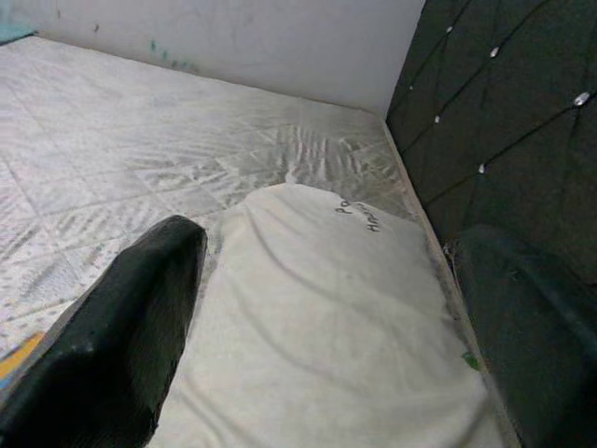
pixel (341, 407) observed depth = 30.9 cm
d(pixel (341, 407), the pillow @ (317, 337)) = 6.8 cm
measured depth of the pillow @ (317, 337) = 36.0 cm
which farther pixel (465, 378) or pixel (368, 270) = pixel (368, 270)
